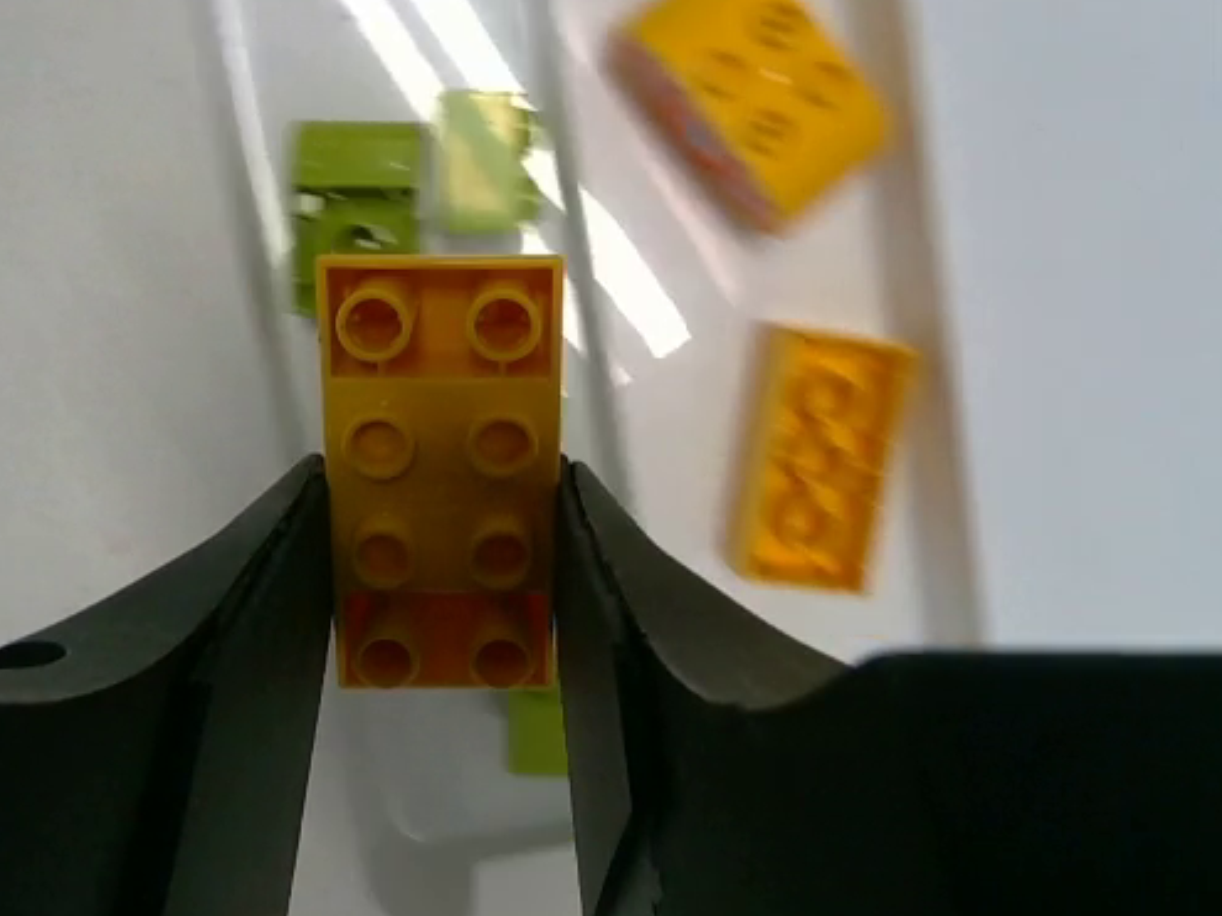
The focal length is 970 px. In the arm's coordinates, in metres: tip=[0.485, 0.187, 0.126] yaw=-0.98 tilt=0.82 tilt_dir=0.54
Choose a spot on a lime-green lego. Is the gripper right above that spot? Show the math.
Lime-green lego: at (354, 171)
Going straight down, the gripper lands at: (448, 480)
Gap right in the image ≈ -0.022 m
Gap up in the image ≈ 0.058 m
Image right, in the arm's axes = (cos(yaw), sin(yaw)) = (cos(-0.98), sin(-0.98)) = (0.557, -0.830)
Image up, in the arm's axes = (-sin(yaw), cos(yaw)) = (0.830, 0.557)
Move = gap right × image right + gap up × image up = -0.022 × (0.557, -0.830) + 0.058 × (0.830, 0.557) = (0.036, 0.051) m
Target = tip + move = (0.485, 0.187) + (0.036, 0.051) = (0.521, 0.238) m
Distance to move = √(0.036² + 0.051²) = 0.062 m
Lined up (within 0.02 m)? 0.062 ≥ 0.02, so no
